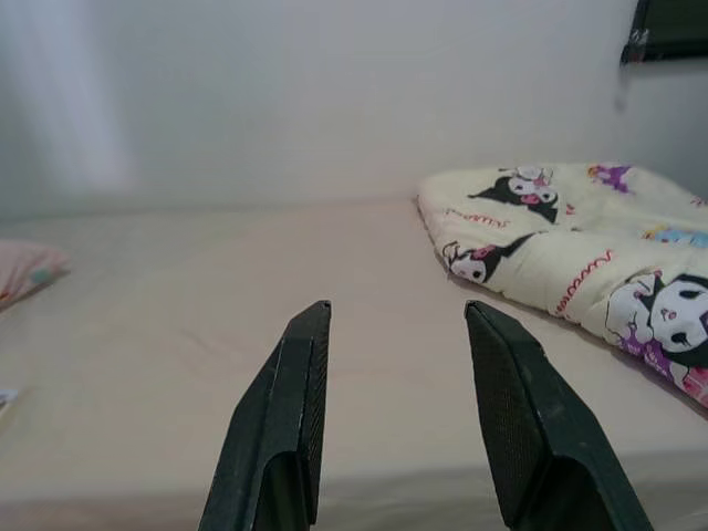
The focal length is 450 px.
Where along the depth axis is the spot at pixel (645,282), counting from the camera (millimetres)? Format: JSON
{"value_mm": 632}
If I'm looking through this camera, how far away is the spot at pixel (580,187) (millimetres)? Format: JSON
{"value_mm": 1099}
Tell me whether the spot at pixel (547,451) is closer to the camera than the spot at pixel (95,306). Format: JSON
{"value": true}
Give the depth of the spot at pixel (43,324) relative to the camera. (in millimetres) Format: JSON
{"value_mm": 828}
